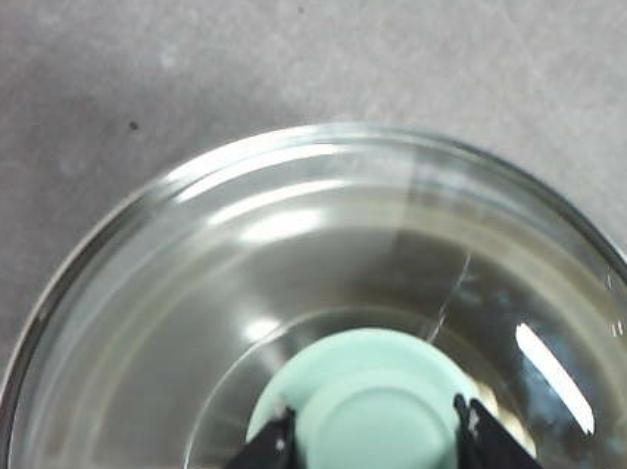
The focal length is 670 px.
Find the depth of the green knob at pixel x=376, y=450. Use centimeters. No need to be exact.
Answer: Approx. 10cm.
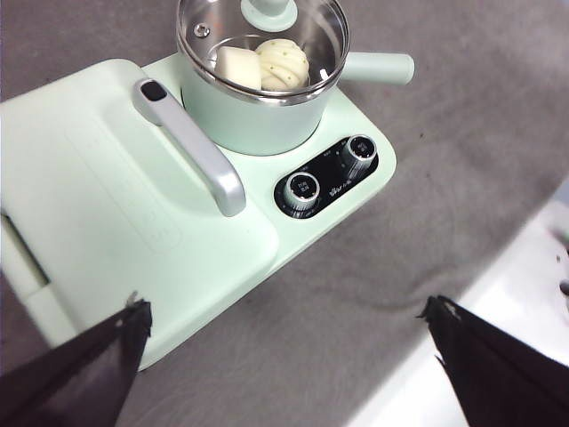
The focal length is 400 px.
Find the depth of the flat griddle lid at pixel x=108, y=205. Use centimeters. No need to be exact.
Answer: Approx. 33cm.
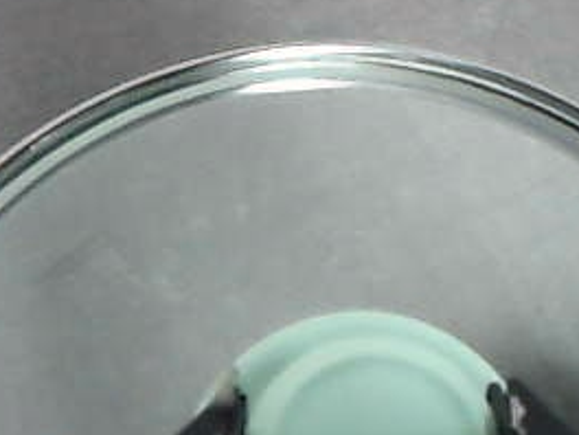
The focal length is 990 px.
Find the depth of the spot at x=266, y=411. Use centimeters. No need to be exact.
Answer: Approx. 11cm.
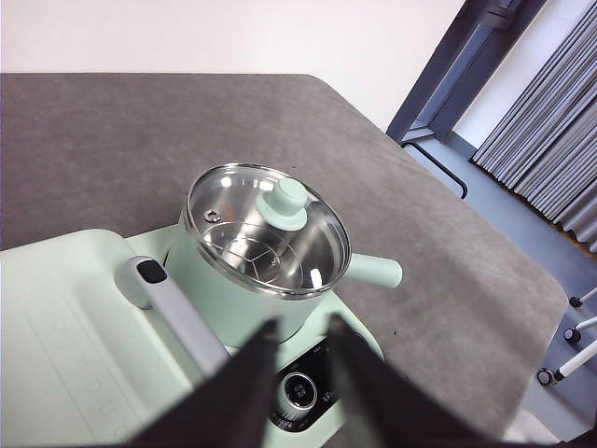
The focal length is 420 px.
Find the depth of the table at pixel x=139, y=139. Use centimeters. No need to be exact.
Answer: Approx. 61cm.
